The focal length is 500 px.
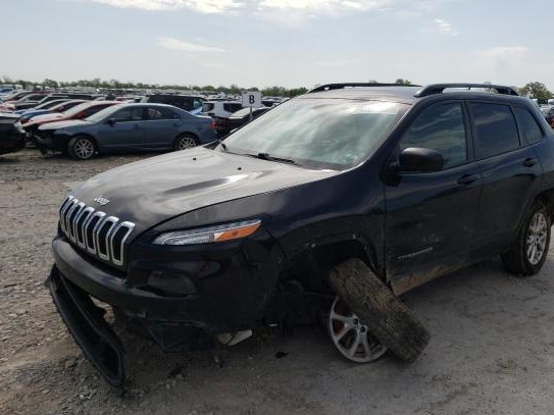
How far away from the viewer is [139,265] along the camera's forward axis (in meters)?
2.57

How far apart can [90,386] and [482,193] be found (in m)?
3.08

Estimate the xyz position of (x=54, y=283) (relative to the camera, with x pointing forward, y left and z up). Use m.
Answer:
(3.26, 1.42, -0.49)

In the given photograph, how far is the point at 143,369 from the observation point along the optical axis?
3.10 metres

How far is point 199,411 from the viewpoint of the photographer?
2727mm

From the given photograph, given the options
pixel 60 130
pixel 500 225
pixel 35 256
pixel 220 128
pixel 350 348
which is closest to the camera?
pixel 350 348

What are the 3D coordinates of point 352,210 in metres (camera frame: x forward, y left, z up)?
(2.97, -0.45, -0.02)

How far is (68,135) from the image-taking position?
12.7 m

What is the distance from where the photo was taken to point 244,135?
4.30m

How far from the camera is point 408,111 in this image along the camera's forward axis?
347 cm

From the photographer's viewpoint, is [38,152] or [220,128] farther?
[220,128]

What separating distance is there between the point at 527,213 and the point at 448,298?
1153mm

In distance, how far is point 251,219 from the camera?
2.62m

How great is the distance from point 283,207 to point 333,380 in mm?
1129

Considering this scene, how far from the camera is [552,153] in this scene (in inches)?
188

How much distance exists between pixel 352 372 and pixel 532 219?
104 inches

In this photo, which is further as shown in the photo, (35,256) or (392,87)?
(35,256)

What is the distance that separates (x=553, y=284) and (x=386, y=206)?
249 centimetres

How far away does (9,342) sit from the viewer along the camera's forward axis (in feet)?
11.2

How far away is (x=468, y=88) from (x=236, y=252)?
9.16ft

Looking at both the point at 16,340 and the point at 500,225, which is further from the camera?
the point at 500,225

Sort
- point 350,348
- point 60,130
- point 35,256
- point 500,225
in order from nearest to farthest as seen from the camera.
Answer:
point 350,348, point 500,225, point 35,256, point 60,130

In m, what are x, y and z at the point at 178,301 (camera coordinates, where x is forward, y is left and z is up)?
(2.54, 0.50, -0.47)
